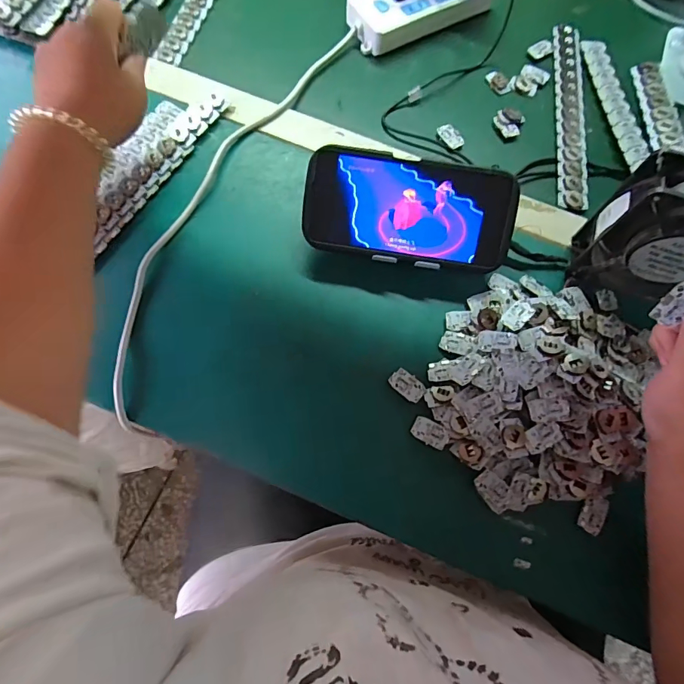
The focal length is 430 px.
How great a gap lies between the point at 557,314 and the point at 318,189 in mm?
222

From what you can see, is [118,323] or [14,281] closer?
[14,281]

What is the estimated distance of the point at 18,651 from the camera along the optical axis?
0.404ft

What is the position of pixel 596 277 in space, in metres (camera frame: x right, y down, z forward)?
(0.235, -0.059, 0.396)

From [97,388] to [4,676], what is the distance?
0.858ft

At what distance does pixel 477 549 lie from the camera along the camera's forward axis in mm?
326

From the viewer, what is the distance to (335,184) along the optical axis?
36.6cm

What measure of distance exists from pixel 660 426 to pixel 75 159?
0.415 m

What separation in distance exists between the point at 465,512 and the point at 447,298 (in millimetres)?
182

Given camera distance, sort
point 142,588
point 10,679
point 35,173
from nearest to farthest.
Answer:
point 10,679 < point 35,173 < point 142,588

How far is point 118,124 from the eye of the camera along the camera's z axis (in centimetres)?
32.5

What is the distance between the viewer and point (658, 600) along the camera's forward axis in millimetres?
285

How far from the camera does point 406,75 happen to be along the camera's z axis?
0.489 meters

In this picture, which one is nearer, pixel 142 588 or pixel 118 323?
pixel 118 323

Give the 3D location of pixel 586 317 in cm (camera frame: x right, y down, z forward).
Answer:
(20.3, -2.0, 35.5)

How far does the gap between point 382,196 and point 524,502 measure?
0.888ft

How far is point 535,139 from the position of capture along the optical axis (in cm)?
45.7

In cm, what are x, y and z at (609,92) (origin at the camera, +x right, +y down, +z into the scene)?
(29.8, -27.7, 48.3)

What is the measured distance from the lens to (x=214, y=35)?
0.492m

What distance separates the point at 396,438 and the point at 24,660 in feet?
0.884

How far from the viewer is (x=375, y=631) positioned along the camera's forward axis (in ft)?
0.687

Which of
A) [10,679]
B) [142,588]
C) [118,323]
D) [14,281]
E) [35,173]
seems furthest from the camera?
[142,588]
